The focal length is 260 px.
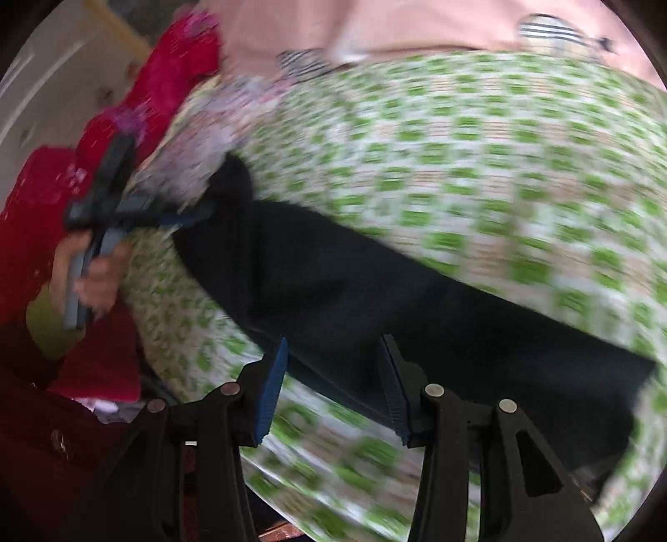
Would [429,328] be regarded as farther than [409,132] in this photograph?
No

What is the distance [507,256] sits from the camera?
16.0cm

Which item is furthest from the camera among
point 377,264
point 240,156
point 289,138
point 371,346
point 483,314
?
point 240,156

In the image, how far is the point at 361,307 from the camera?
7.48 inches

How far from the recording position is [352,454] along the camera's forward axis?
0.151 metres

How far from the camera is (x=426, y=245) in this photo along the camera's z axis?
20.2cm

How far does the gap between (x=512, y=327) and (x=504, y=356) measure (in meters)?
0.019

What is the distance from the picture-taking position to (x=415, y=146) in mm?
266

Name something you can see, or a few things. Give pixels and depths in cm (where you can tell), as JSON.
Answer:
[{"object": "white cabinet", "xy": [54, 84]}, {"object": "pants", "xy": [375, 300], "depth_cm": 18.6}]

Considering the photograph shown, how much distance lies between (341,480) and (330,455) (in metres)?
0.023

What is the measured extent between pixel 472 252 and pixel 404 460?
160mm

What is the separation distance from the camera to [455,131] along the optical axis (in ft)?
0.808

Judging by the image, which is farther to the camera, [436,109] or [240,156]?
[240,156]

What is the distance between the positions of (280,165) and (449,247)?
0.302 meters

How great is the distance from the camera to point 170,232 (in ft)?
1.558

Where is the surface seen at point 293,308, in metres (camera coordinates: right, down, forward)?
(-0.033, 0.030, 0.223)

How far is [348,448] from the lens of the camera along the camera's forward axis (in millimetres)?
156

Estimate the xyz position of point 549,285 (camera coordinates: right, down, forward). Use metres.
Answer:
(0.154, 0.008, 0.131)
